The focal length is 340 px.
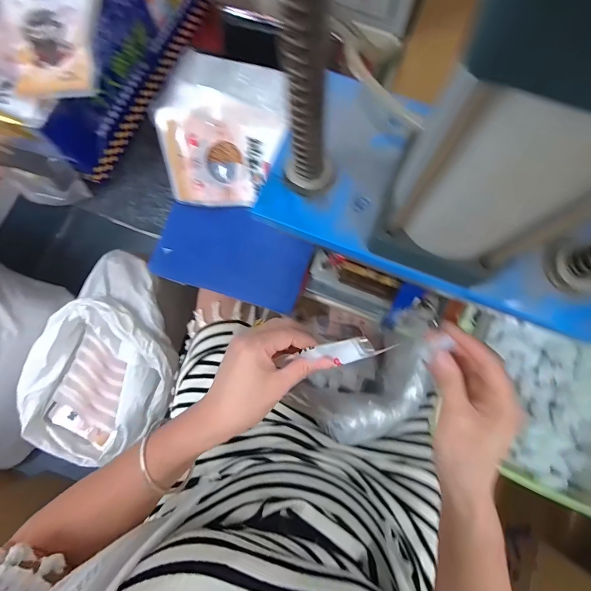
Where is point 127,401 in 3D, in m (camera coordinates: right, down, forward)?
(-0.384, 0.242, 0.812)

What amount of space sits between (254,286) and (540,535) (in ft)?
2.354

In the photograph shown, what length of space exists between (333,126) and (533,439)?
0.408 m

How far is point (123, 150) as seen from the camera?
48.0 cm

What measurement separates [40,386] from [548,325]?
0.936 metres

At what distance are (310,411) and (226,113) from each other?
0.438 meters

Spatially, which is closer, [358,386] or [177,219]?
[177,219]

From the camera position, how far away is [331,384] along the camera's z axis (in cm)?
63.5

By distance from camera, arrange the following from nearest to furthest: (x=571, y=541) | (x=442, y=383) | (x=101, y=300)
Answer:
(x=442, y=383) < (x=571, y=541) < (x=101, y=300)

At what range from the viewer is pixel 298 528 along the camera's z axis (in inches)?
14.70

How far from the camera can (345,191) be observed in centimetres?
22.6

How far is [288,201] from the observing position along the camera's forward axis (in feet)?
0.749

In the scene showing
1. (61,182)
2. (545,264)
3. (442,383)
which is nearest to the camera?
(545,264)

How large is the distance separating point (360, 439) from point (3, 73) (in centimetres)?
65.2

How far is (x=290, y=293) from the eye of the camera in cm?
43.8

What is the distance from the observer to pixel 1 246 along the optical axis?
1.090 meters

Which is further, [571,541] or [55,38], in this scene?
[571,541]

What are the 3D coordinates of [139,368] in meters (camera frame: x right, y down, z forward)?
(-0.360, 0.167, 0.819)

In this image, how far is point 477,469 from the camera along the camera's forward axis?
260mm

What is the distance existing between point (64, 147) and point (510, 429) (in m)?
0.531

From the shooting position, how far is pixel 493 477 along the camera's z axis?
10.32 inches

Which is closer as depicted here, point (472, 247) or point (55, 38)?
point (472, 247)

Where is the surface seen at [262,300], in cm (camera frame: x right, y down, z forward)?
(-4.1, 0.5, 43.9)
